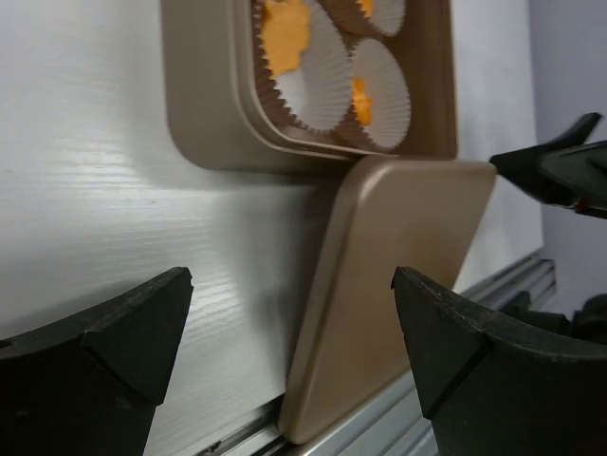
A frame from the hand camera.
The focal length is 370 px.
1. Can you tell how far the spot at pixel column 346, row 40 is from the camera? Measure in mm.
226 mm or so.
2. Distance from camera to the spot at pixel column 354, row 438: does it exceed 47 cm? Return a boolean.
false
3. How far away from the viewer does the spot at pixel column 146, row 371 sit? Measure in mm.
108 mm or so.
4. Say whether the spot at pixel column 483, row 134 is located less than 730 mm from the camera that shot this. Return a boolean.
true
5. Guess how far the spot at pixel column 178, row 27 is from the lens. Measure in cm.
Depth: 15.6 cm.
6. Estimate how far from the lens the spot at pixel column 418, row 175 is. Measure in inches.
About 7.5 in from the camera.
